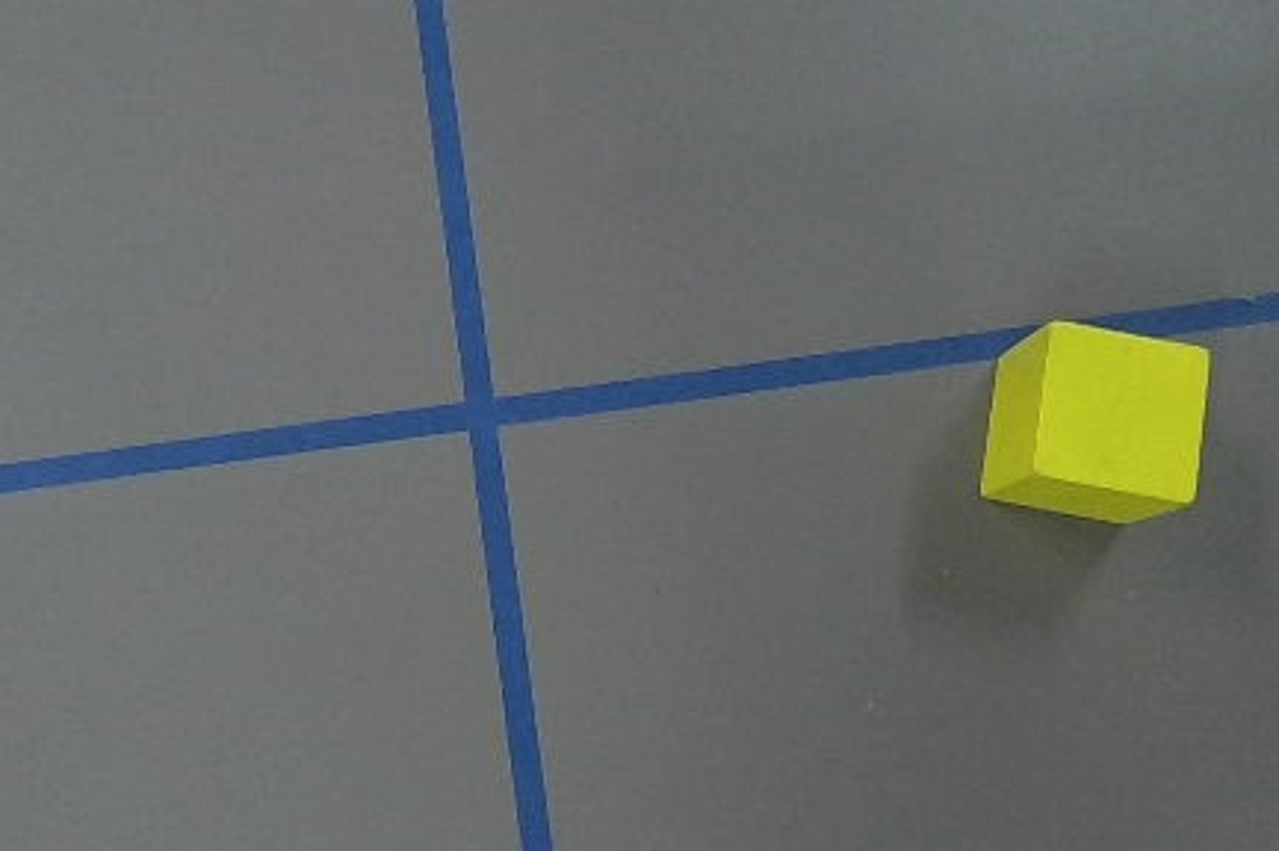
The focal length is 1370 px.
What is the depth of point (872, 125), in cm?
48.7
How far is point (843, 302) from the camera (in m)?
0.477
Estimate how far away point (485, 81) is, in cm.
49.2
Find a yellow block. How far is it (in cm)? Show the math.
Position in the image: (1094, 435)
Edge pixels: (994, 409), (1202, 437)
Size in the image = √((1202 − 994)² + (437 − 409)²) = 210 px
Actual size ≈ 6.3 cm
Depth = focal length × actual size / size in the image = 1370 × 6.3 / 210 = 41.1 cm
